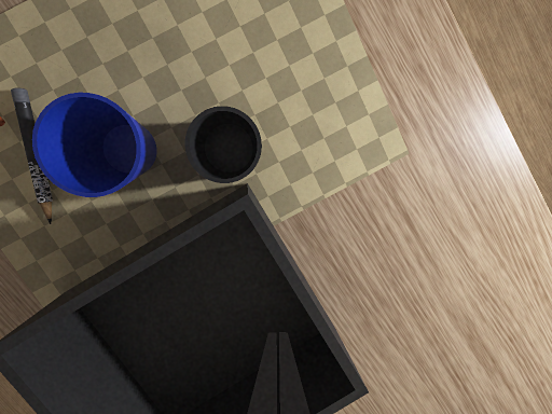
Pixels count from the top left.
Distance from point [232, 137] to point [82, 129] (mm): 122 mm
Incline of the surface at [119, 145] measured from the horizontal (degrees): 0 degrees
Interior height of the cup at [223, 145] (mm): 69 mm
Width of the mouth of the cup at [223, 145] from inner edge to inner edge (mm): 48 mm
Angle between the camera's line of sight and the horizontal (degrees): 80 degrees
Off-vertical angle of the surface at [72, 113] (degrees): 8 degrees
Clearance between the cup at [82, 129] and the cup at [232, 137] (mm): 29 mm
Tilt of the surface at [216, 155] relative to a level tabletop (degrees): 0 degrees
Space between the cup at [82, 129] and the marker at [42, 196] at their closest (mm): 48 mm
